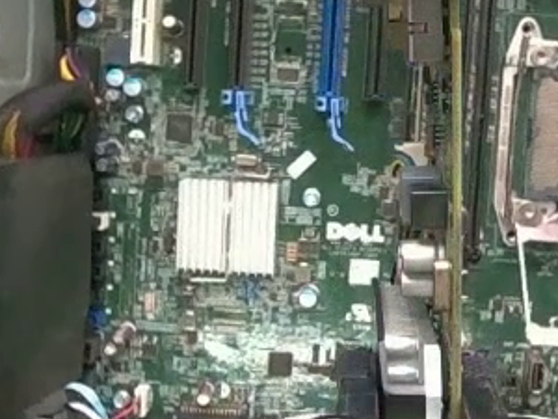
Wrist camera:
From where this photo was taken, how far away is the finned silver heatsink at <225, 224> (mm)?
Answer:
335 mm
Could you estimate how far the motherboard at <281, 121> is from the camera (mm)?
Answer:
332 mm
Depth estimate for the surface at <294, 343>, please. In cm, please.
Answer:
34.5 cm
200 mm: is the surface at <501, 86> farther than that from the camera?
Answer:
yes
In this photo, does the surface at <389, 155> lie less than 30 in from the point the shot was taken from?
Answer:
yes
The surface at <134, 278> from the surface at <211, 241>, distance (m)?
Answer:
0.042 m
